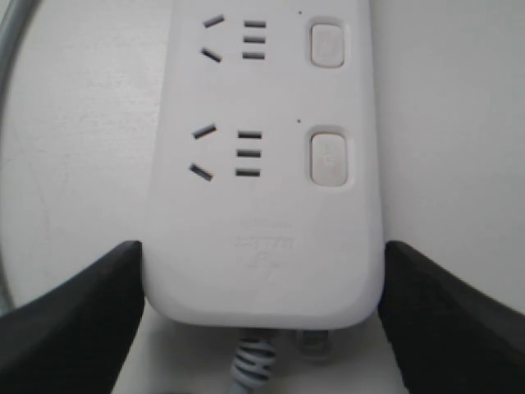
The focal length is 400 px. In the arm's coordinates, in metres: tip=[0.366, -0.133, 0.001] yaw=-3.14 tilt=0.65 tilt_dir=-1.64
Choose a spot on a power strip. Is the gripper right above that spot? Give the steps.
Power strip: pixel (262, 181)
Spot straight below the gripper: (266, 286)
Error right in the picture: about -0.002 m
Error up in the picture: about 0.029 m
Picture right, in the arm's axes = (cos(yaw), sin(yaw)) = (cos(-3.14), sin(-3.14)) = (-1.000, -0.002)
Picture up, in the arm's axes = (-sin(yaw), cos(yaw)) = (0.002, -1.000)
Move = error right * picture right + error up * picture up = -0.002 * (-1.000, -0.002) + 0.029 * (0.002, -1.000) = (0.002, -0.029) m
Target = tip + move = (0.366, -0.133) + (0.002, -0.029) = (0.368, -0.162) m
Distance to move = sqrt(0.002^2 + (-0.029)^2) = 0.029 m
Lined up (within 0.02 m)? 0.029 >= 0.02, so no
